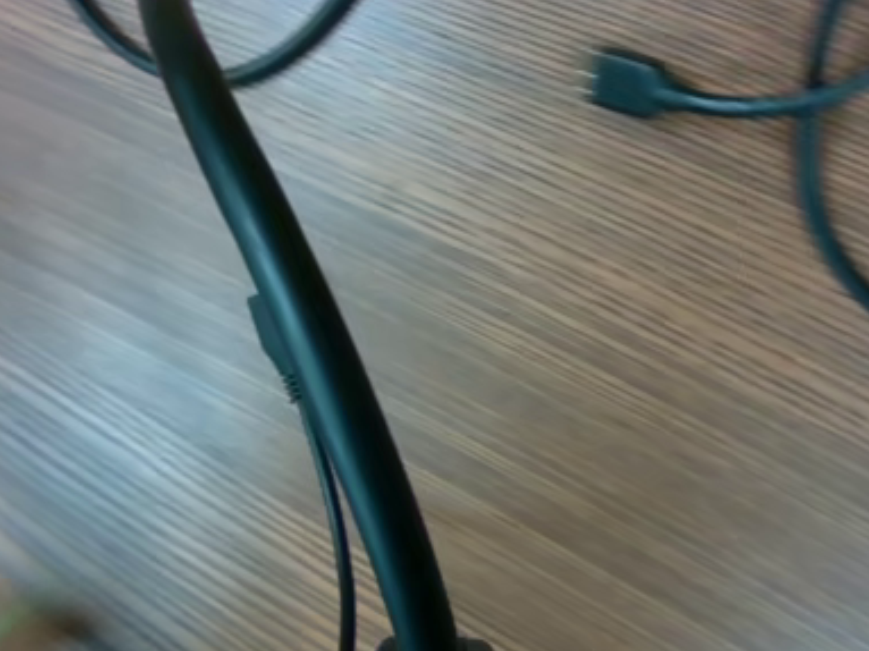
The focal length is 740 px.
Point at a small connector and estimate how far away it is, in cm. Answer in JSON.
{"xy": [631, 75], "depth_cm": 20.9}
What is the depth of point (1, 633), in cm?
40.0
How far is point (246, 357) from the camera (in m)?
0.289
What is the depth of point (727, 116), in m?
0.207
